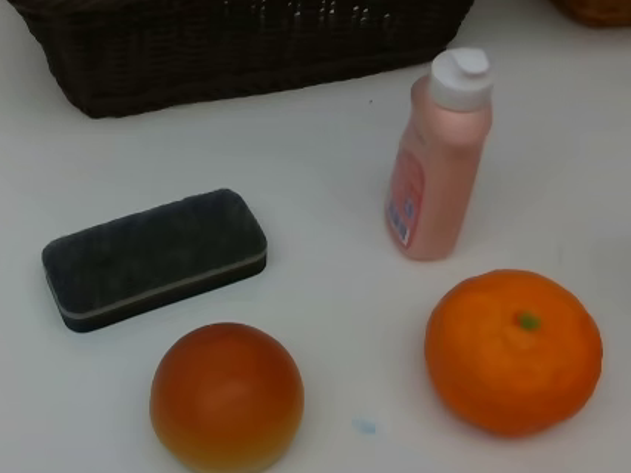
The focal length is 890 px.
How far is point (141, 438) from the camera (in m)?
0.378
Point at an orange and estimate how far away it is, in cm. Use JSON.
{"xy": [513, 351], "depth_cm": 35.1}
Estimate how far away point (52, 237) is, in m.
0.452
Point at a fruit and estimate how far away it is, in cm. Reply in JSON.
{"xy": [225, 398], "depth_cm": 33.8}
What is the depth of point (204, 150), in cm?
49.5
